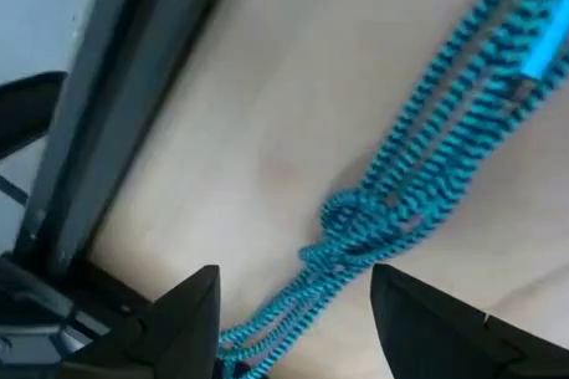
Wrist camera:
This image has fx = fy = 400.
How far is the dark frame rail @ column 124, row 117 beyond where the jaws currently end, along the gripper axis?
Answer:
1.3cm from the fingertips.
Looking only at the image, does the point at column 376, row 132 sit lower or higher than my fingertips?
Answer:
In the image, the point at column 376, row 132 appears higher than the fingertips.
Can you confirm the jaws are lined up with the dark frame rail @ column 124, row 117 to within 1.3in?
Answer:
no
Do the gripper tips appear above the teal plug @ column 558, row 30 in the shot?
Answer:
No.
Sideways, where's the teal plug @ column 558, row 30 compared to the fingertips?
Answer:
4.5cm to the right, roughly.
